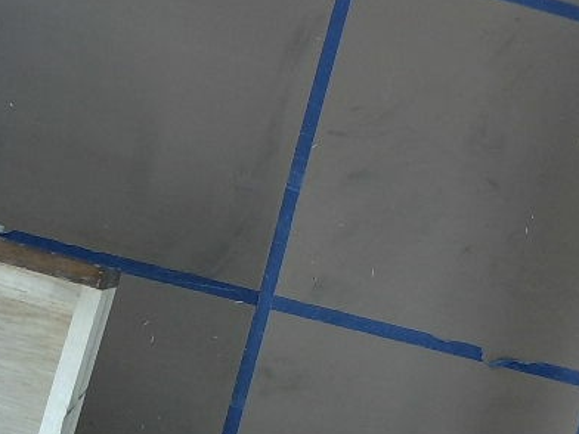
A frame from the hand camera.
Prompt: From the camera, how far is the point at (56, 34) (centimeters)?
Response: 43.5 cm.

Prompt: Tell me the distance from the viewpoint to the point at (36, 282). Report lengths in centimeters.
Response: 32.8 cm.

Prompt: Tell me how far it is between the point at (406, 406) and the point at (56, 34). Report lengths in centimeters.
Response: 33.9 cm.

